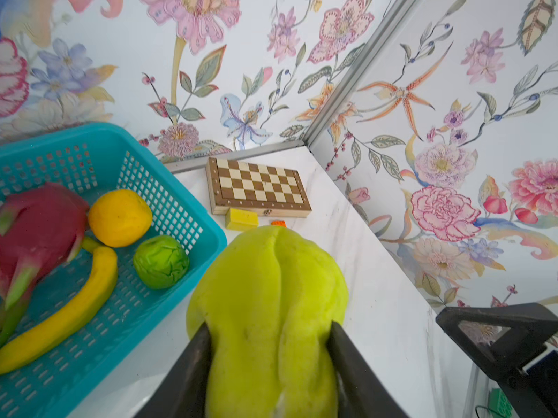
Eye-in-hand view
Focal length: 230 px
**Tell me how far into the scene pixel <418, 125> sits, measured from the camera. Give it in cm. Answer in a sentence.**
The camera is 61.6 centimetres from pixel <418, 125>.

**distance from camera to pixel <95, 207>, in cm? Answer in a sentence.**
That's 30.7 centimetres.

**Depth estimate for pixel <33, 369>, please. Give it in cm. Tell me briefly.**
Somewhere near 25.2 centimetres.

